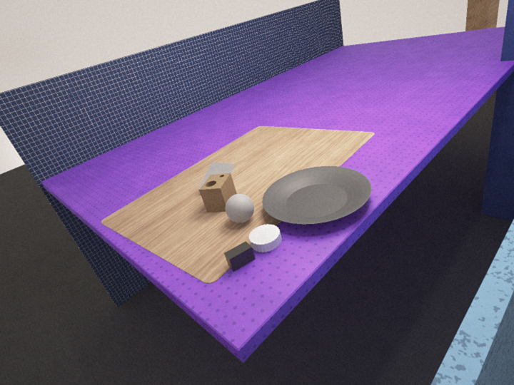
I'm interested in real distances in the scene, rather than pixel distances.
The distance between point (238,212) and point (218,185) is 0.099 metres.
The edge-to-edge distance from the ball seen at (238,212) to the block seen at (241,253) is 0.077 metres.
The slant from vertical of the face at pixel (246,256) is 0 deg.
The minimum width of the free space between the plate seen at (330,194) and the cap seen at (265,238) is 0.012 metres.
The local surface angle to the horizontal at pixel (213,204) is 90 deg.
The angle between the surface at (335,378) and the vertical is 90 deg.
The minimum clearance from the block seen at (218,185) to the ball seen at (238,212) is 0.029 metres.
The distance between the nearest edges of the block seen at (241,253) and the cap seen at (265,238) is 0.010 metres.
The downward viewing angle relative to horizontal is 29 deg.
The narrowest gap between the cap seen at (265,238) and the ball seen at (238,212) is 0.038 metres.
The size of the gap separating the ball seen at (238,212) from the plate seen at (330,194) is 0.017 metres.
